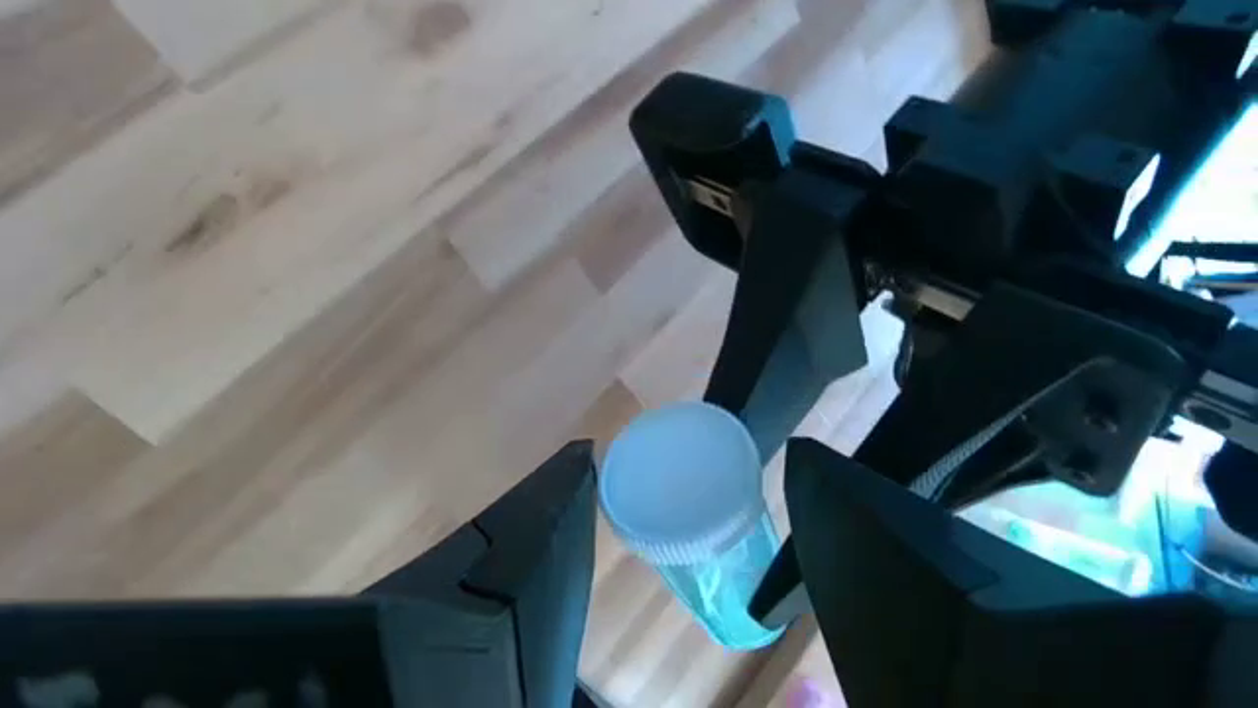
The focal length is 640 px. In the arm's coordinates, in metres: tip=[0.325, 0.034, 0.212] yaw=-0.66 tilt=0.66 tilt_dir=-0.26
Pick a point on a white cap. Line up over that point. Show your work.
White cap: at (679, 478)
Spot straight below the gripper: (677, 453)
Gap right in the image ≈ -0.001 m
Gap up in the image ≈ -0.004 m
Image right, in the arm's axes = (cos(yaw), sin(yaw)) = (cos(-0.66), sin(-0.66)) = (0.790, -0.613)
Image up, in the arm's axes = (-sin(yaw), cos(yaw)) = (0.613, 0.790)
Move = gap right × image right + gap up × image up = -0.001 × (0.790, -0.613) + (-0.004) × (0.613, 0.790) = (-0.003, -0.003) m
New position = tip + move = (0.325, 0.034) + (-0.003, -0.003) = (0.322, 0.031) m
Length of the move = √((-0.003)² + (-0.003)²) = 0.004 m
Lined up already (within 0.02 m)? 0.004 < 0.02, so yes
